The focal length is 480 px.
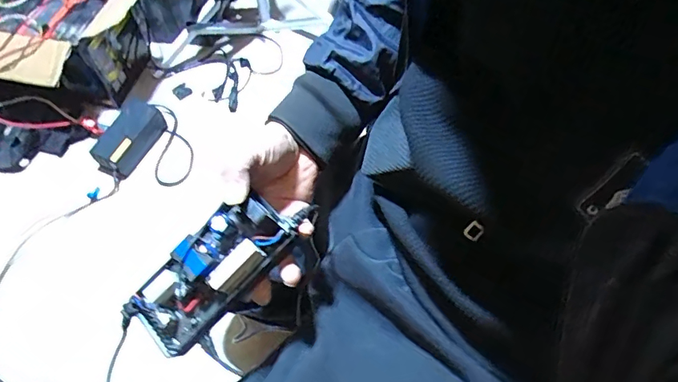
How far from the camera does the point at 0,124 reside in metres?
1.091

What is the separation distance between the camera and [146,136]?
107.4 cm

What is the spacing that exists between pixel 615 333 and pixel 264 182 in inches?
12.44

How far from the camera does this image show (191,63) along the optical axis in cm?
122.1

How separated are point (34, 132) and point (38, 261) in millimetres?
293

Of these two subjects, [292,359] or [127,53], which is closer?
[292,359]

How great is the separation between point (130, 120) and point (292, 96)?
724mm

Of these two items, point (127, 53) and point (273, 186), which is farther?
point (127, 53)

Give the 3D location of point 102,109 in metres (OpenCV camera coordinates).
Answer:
(-0.545, -0.187, 1.109)

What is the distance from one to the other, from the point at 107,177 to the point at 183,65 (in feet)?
1.173

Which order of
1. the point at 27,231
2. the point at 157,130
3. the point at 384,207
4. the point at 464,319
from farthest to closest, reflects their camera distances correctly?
the point at 157,130 > the point at 27,231 > the point at 384,207 > the point at 464,319

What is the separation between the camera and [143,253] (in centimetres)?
107.5

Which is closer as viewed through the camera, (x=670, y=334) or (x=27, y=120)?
(x=670, y=334)

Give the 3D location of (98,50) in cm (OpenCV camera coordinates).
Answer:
(-52.8, -30.9, 106.0)

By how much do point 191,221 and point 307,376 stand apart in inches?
28.17

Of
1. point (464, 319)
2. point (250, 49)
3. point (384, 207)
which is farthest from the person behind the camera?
point (250, 49)

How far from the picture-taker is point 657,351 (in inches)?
9.20

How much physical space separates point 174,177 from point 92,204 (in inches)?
6.88

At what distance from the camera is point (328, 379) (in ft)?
1.458

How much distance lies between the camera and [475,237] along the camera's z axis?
1.232 feet

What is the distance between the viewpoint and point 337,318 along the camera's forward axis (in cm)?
47.0

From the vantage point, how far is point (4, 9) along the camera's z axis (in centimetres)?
103.7

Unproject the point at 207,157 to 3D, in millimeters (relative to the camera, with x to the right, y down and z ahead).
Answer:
(-302, -76, 1104)
